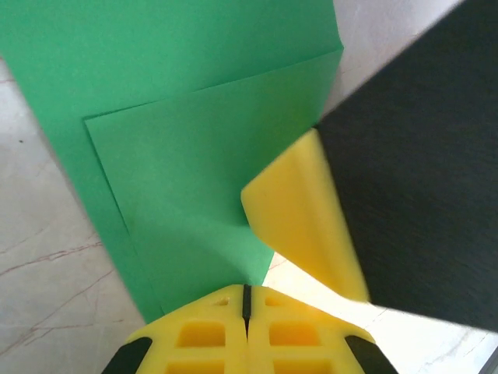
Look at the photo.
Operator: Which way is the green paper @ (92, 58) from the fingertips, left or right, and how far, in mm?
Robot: left by 36 mm
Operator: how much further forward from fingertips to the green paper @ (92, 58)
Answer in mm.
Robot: 7 mm
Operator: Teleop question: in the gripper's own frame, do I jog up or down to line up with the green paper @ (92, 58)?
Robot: up
